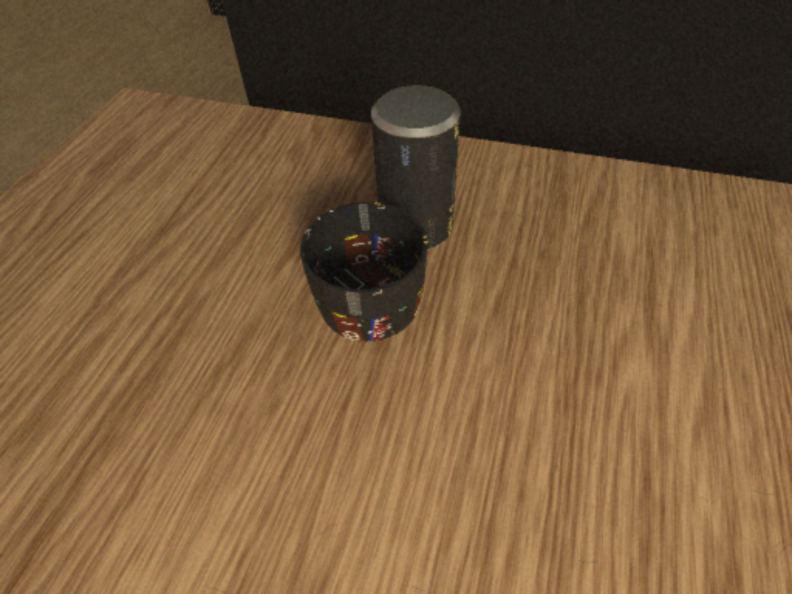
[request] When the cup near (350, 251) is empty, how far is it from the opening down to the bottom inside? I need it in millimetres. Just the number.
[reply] 60
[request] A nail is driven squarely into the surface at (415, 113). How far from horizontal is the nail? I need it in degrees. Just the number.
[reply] 90
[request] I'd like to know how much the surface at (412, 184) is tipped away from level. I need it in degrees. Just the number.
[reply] 90
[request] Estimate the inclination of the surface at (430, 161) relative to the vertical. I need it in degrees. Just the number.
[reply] 0
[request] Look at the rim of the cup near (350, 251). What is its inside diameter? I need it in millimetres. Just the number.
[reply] 87
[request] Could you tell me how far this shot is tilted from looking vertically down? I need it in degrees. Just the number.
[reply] 40
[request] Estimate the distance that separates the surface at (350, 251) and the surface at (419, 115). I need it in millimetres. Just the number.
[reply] 123
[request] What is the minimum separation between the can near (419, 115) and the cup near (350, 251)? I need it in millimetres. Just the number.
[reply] 14
